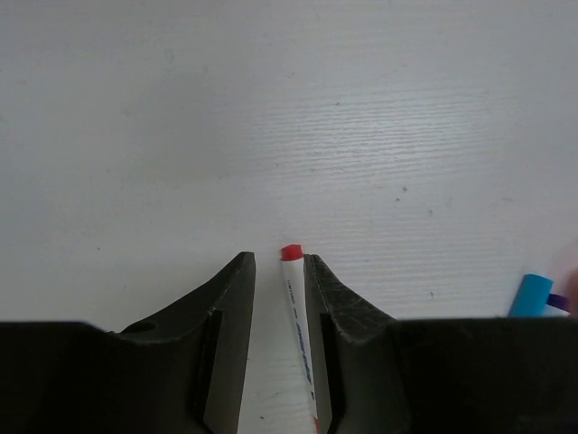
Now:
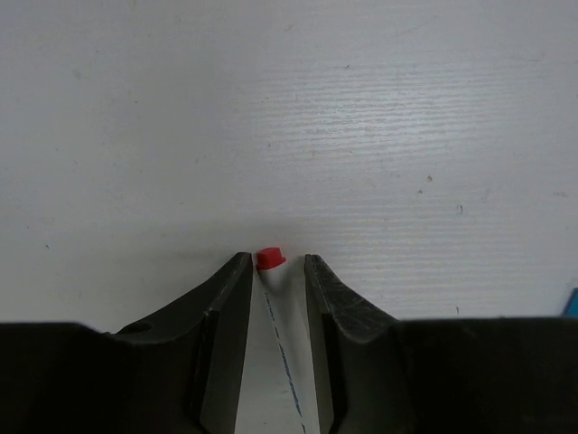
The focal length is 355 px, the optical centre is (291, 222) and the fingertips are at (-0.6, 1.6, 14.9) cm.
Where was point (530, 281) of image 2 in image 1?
[489, 270]
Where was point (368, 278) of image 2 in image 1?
[359, 269]
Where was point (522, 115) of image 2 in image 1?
[474, 138]
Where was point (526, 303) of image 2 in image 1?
[486, 287]
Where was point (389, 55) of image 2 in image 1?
[370, 94]
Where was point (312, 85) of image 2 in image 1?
[310, 118]
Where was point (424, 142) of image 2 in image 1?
[399, 160]
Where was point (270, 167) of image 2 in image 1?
[278, 182]
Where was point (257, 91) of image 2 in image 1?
[267, 123]
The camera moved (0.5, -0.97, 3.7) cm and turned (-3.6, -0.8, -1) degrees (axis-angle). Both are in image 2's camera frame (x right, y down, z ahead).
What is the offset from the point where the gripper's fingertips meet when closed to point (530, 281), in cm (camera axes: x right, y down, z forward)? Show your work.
Match in image 1: (489, 270)
Lens distortion: small
Corrected for the turn = (489, 270) rotated by (3.6, 0.8, 1) degrees = (493, 251)
Shift in x = 493 - 530 = -37 px
Pixels from centre = 493 - 291 = 202 px
Depth = (focal length * move right - pixels from centre * move ahead) / shift = (355 * 0.5 - 202 * 3.7) / (-37) = (177.5 - 747.4) / (-37) = -569.9 / (-37) = 15.4 cm
Right of the camera = (x - centre x) * depth / focal length = (530 - 291) * 15.4 / 355 = 10.4 cm
Down from the camera = (y - centre y) * depth / focal length = (281 - 222) * 15.4 / 355 = 2.6 cm
Offset = (right, down, depth) - fingertips = (10.4, 2.6, 15.4) - (-0.6, 1.6, 14.9) = (11.0, 1.0, 0.5) cm
Between the fingers? no
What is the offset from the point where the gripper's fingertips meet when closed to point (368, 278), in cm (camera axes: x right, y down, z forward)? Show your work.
Match in image 1: (359, 269)
Lens distortion: small
Corrected for the turn = (359, 269) rotated by (3.6, 0.8, 1) degrees = (363, 248)
Shift in y = 248 - 278 = -30 px
Pixels from centre = 248 - 222 = 26 px
Depth = (focal length * move down - pixels from centre * move ahead) / shift = (355 * (-0.97) - 26 * 3.7) / (-30) = (-344.35 - 96.2) / (-30) = -440.55 / (-30) = 14.7 cm
Right of the camera = (x - centre x) * depth / focal length = (368 - 291) * 14.7 / 355 = 3.2 cm
Down from the camera = (y - centre y) * depth / focal length = (278 - 222) * 14.7 / 355 = 2.3 cm
Offset = (right, down, depth) - fingertips = (3.2, 2.3, 14.7) - (-0.6, 1.6, 14.9) = (3.8, 0.7, -0.2) cm
Between the fingers? maybe
